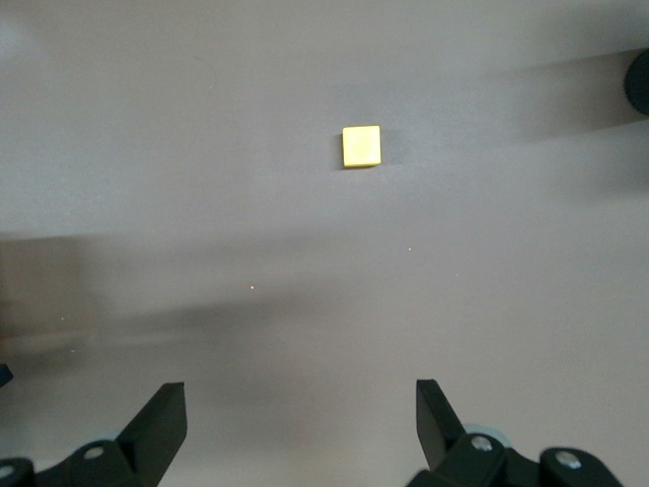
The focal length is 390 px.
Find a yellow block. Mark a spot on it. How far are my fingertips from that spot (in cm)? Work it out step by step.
Where the fingertips would meet: pixel (301, 388), depth ≈ 16.4 cm
Yellow block: pixel (361, 141), depth ≈ 51.4 cm
Ahead = object depth - fingertip depth = 51.4 - 16.4 = 35.0 cm
Right of the fingertips ≈ 5.6 cm
Down from the fingertips ≈ -19.5 cm
Total distance = sqrt(ahead^2 + right^2 + down^2) = sqrt(35.0^2 + 5.6^2 + (-19.5)^2) = 40.5 cm
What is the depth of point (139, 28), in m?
0.547
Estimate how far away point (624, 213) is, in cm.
55.5
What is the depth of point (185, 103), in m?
0.559
